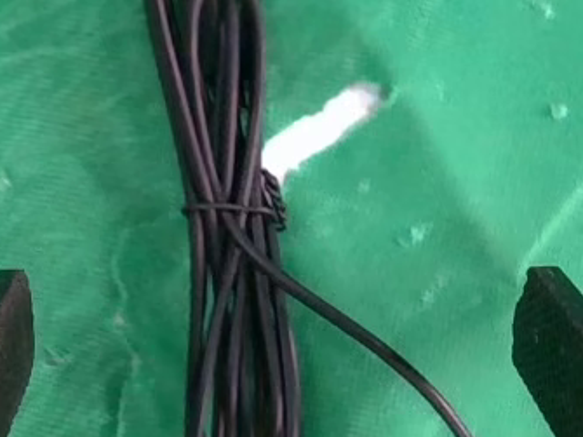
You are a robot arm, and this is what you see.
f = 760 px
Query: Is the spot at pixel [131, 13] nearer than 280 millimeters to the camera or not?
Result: yes
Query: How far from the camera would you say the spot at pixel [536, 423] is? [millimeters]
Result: The estimated depth of the spot at pixel [536, 423] from the camera is 185 millimeters.
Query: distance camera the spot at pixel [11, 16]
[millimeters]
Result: In camera coordinates, the spot at pixel [11, 16] has a depth of 174 millimeters.
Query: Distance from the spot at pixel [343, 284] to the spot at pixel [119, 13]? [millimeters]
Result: A straight line from the spot at pixel [119, 13] to the spot at pixel [343, 284] would be 83 millimeters long.
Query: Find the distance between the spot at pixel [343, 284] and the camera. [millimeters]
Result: The z-distance from the camera to the spot at pixel [343, 284] is 180 millimeters.
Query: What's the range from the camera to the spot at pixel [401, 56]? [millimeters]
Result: In camera coordinates, the spot at pixel [401, 56] has a depth of 188 millimeters.
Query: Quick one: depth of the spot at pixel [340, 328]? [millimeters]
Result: In camera coordinates, the spot at pixel [340, 328] has a depth of 175 millimeters.
